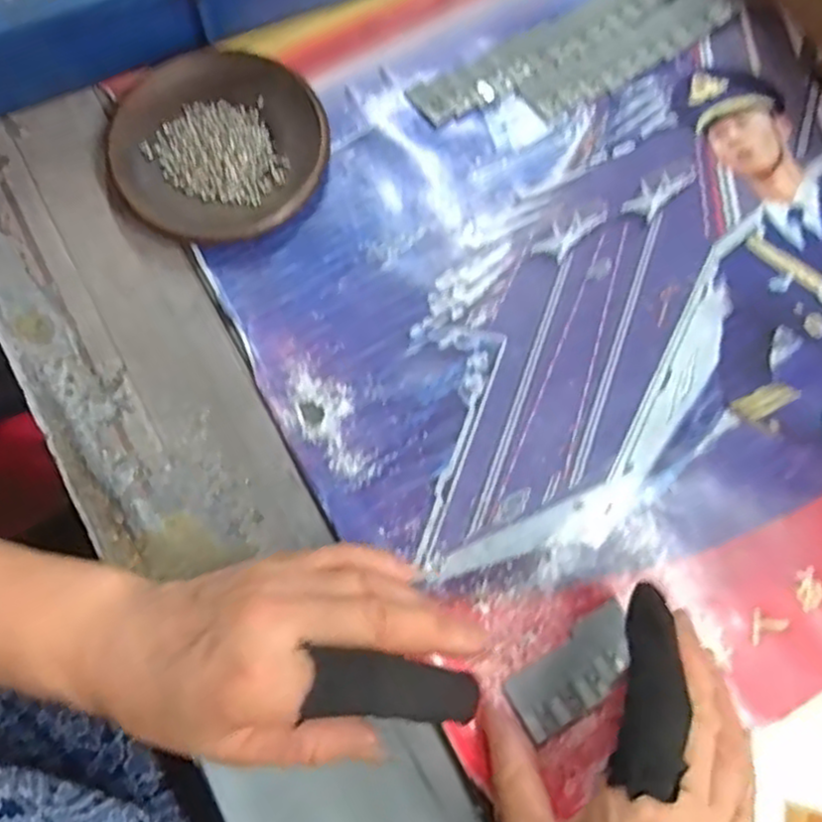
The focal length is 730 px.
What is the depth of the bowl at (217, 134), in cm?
39.0
